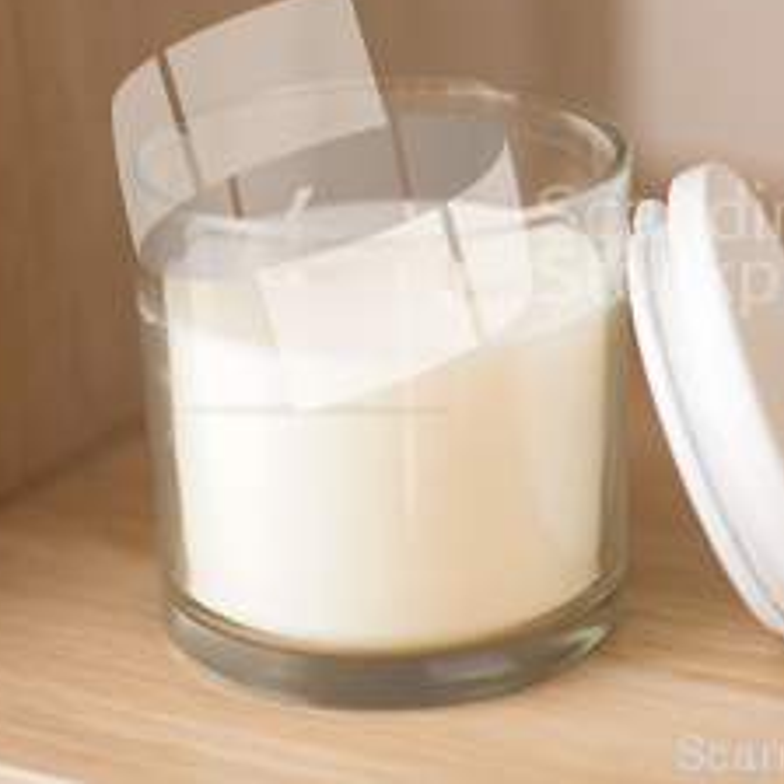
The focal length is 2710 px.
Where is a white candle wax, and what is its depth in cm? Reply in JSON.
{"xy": [397, 456], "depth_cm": 49.3}
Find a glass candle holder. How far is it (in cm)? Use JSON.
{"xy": [386, 397], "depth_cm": 48.9}
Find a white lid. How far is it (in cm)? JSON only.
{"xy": [757, 414], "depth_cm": 50.0}
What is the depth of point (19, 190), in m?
0.587
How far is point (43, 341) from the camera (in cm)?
60.3
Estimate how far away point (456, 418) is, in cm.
49.4
